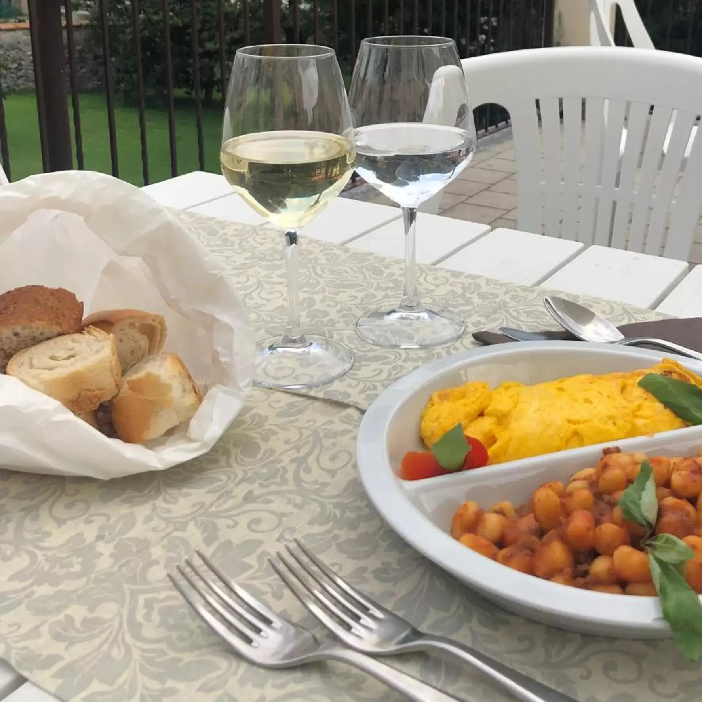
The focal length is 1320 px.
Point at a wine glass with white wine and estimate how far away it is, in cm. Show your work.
Pixel: (289, 178)
Opposite edges: (282, 43), (303, 387)
Size in the image = sqrt((303 - 282)**2 + (387 - 43)**2) = 345 px
Physical size ~ 18.9 cm
Distance from the camera = focal length * physical size / size in the image = 1320 * 18.9 / 345 = 72.3 cm
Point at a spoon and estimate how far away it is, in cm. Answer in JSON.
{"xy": [613, 335], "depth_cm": 77.2}
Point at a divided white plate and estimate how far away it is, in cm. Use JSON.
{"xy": [520, 478], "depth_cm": 59.6}
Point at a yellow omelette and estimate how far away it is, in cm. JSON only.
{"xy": [554, 412], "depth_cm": 63.3}
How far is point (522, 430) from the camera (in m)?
0.63
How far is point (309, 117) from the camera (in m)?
0.72
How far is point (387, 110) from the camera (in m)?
0.81
